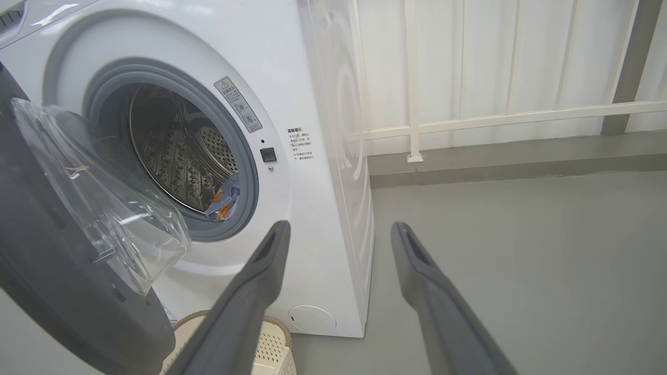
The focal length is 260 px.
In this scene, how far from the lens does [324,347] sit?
23.43 inches

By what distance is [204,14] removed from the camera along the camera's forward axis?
30.0cm

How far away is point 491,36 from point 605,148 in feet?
2.228

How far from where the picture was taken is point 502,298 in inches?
24.28

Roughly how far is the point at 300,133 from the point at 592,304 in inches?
29.07

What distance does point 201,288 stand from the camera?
0.592 metres

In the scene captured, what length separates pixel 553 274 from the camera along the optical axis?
25.41 inches

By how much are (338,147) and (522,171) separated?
3.338 ft

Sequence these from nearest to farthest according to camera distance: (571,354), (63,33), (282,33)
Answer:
(282,33), (63,33), (571,354)

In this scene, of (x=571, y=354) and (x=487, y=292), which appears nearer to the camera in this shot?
(x=571, y=354)

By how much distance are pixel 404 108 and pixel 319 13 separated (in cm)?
94.9

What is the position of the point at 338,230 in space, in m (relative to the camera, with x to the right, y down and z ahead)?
(0.012, 0.038, 0.428)

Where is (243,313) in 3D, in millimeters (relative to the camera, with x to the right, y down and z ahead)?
(-24, 29, 70)

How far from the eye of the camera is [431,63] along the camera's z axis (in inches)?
43.21

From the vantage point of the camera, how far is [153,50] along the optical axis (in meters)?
0.351

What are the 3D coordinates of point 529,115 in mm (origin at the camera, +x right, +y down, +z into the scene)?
(862, -404, 1085)

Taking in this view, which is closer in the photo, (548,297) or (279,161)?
(279,161)

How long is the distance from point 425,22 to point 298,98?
1029mm

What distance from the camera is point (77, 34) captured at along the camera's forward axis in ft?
1.152

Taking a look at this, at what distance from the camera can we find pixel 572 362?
0.462m

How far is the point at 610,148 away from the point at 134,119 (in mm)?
1657

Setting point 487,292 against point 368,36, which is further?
point 368,36

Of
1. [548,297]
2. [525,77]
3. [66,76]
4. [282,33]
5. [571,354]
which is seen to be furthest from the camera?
[525,77]
